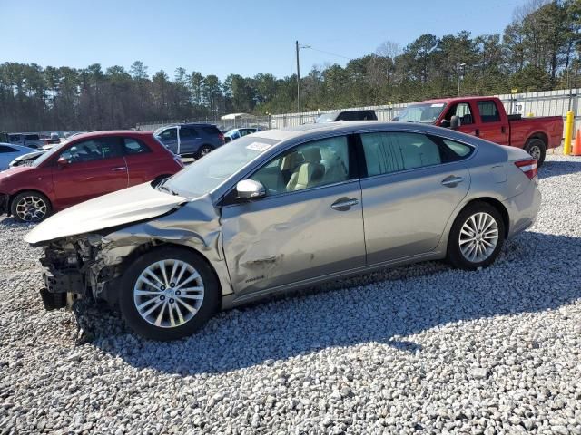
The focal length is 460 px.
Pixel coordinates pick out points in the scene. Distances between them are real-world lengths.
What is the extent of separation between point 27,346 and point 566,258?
5.20 m

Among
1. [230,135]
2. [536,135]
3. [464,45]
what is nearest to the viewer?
[536,135]

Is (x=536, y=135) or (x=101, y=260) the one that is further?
(x=536, y=135)

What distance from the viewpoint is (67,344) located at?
3.58 m

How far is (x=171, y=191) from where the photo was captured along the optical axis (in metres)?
4.15

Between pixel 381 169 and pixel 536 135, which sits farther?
pixel 536 135

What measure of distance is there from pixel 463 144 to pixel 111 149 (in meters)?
6.79

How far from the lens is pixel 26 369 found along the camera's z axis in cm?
325

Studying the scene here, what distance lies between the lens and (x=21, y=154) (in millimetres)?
17938

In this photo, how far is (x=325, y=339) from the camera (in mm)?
3432

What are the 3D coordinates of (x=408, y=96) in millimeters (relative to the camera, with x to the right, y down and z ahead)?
(10633, -10877, 40875)

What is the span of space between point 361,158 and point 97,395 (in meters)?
2.82

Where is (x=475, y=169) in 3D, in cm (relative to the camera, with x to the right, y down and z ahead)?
(184, -48, 453)

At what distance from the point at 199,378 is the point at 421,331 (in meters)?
1.68

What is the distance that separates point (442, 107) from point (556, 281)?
7.08 m

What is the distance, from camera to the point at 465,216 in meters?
4.51

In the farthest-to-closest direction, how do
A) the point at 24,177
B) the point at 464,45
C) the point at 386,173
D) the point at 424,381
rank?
1. the point at 464,45
2. the point at 24,177
3. the point at 386,173
4. the point at 424,381

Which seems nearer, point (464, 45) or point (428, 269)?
point (428, 269)

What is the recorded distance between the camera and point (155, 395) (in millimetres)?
2881

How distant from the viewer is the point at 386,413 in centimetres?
257

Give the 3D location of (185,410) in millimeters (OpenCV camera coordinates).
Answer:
(-624, 1147, 2709)

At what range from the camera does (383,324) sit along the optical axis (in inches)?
142

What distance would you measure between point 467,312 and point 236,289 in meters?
1.90
